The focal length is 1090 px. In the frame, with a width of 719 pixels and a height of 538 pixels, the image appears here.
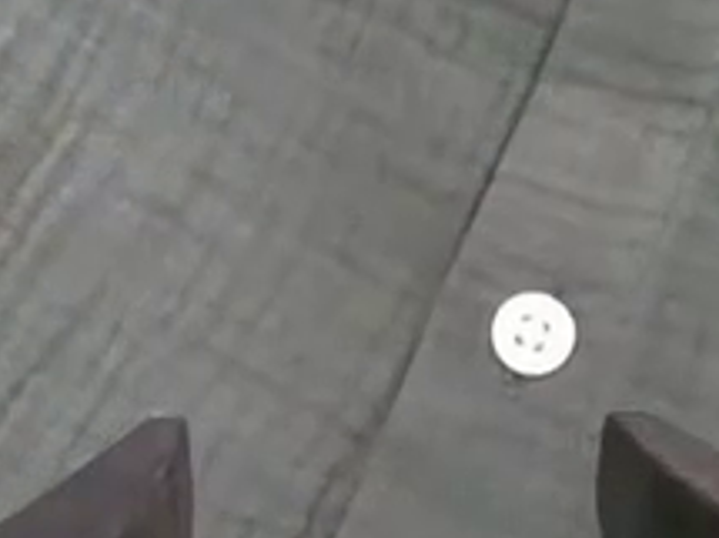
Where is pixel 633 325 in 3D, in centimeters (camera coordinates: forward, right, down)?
(14.4, 3.5, 0.8)

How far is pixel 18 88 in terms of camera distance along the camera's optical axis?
0.156 metres

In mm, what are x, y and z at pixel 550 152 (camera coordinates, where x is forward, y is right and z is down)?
(154, 26, -16)

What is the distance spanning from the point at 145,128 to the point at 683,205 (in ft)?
0.250

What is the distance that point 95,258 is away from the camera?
14.7cm

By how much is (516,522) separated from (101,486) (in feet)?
0.215

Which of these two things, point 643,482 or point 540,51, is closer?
point 643,482

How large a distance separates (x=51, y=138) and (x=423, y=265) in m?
0.056

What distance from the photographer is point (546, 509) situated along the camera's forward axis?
0.446ft

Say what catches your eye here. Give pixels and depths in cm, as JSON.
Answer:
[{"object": "button placket", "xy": [536, 332], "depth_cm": 14.4}]

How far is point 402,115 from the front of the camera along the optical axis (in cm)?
15.9

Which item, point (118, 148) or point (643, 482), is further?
point (118, 148)

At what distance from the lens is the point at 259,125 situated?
159 millimetres

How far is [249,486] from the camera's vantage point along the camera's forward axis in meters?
0.136

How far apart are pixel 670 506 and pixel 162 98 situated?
99 millimetres

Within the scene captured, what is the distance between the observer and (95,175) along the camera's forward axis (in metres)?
0.153

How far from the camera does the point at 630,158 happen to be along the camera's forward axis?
15.2 centimetres
